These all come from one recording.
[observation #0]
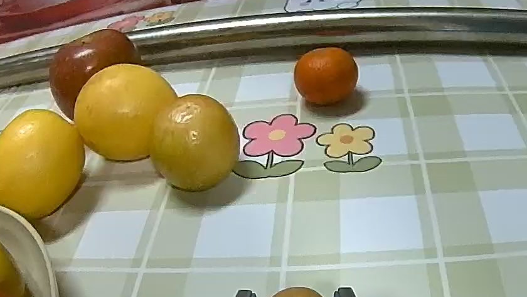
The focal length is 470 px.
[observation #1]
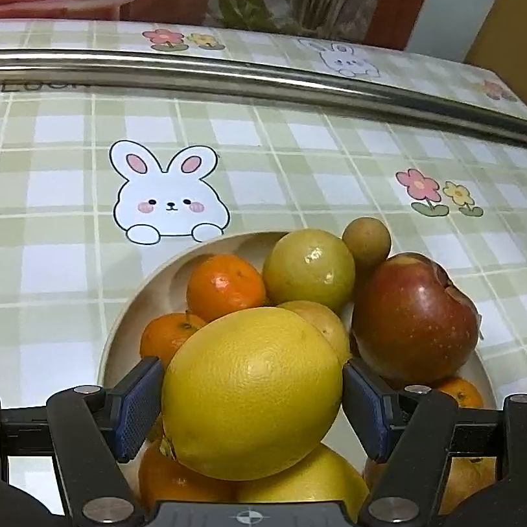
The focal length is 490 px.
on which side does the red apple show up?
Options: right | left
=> right
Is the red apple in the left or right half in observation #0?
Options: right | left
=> left
